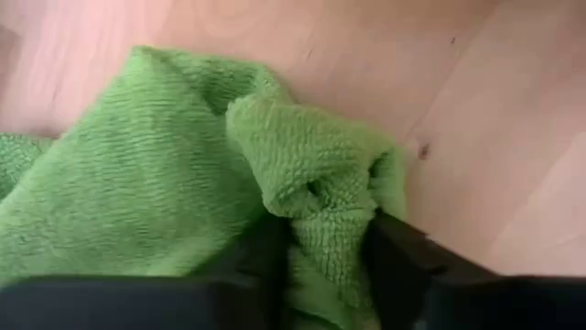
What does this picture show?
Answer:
A crumpled green towel lies on a light wooden surface, with part of it between the dark fingers of a gripper.
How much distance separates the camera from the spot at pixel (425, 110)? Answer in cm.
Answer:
Approx. 10.6 centimeters.
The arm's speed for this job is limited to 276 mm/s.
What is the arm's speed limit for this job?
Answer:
276 mm/s
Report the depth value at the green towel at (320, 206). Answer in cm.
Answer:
Approx. 8.5 centimeters.
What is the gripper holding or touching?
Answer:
A green towel
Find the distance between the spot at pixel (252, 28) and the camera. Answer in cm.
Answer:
Approx. 10.8 centimeters.
